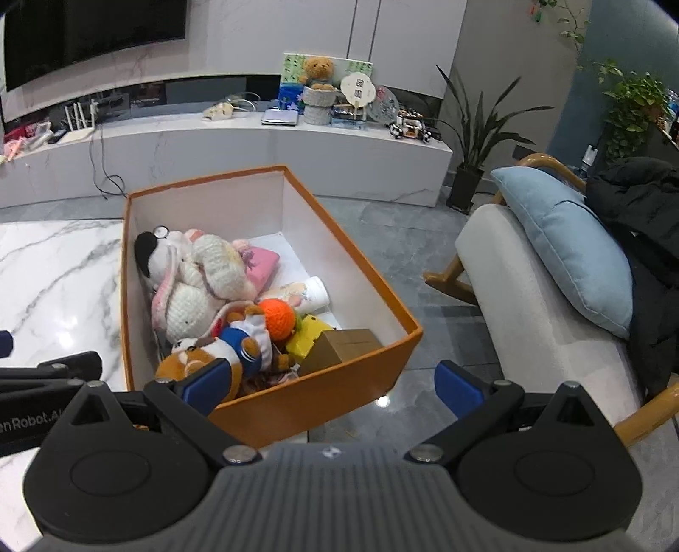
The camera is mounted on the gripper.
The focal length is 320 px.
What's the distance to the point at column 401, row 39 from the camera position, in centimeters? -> 108.8 centimeters
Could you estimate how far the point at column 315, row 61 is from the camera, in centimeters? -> 109.9 centimeters
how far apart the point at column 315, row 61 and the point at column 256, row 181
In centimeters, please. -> 106.8 centimeters
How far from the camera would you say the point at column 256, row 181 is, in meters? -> 0.404 meters
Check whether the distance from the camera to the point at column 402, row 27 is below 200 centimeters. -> Yes
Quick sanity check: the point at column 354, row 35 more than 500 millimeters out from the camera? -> Yes
